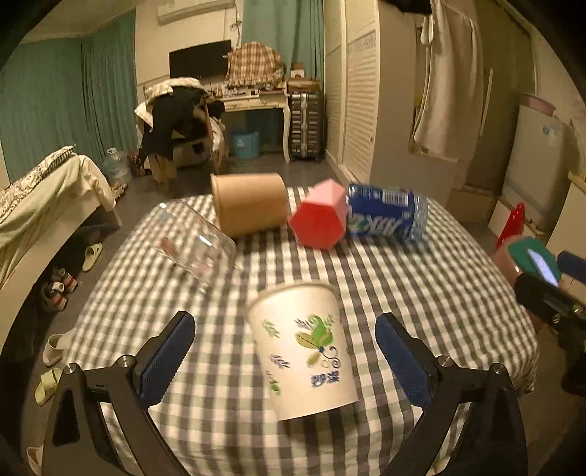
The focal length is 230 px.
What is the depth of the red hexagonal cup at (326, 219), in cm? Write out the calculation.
Real size ≈ 6.3 cm
Edges: (303, 198), (344, 235)
Size in the image = √((344 − 303)² + (235 − 198)²) = 55 px
Distance from the camera = focal length × real size / size in the image = 230 × 6.3 / 55 = 26.3 cm
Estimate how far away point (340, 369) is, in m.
0.11
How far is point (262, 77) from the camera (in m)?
1.75
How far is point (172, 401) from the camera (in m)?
0.13
